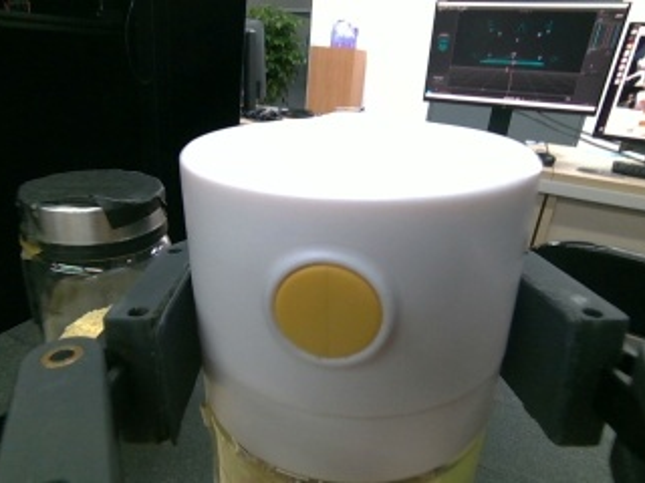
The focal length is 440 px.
Query: For a time-of-flight sensor at the lens, would the white-lidded canister at x=359, y=210 or the jar at x=91, y=212 return its echo later? Pick the jar at x=91, y=212 or the white-lidded canister at x=359, y=210.
[a] the white-lidded canister [b] the jar
Result: [b] the jar
Query: If the jar at x=91, y=212 slid into the white-lidded canister at x=359, y=210, which way would the white-lidded canister at x=359, y=210 get knocked from the camera's view, left or right?
[a] left [b] right
Result: [b] right
Query: Suppose a cable pulls the round yellow button at x=327, y=308 and the jar at x=91, y=212 toward the lens at the same speed. Does the jar at x=91, y=212 arrive first?
[a] no [b] yes
Result: [a] no
Query: If the jar at x=91, y=212 tows the white-lidded canister at x=359, y=210 behind it, which way is the pair heading in the image, left or right?
[a] right [b] left
Result: [b] left
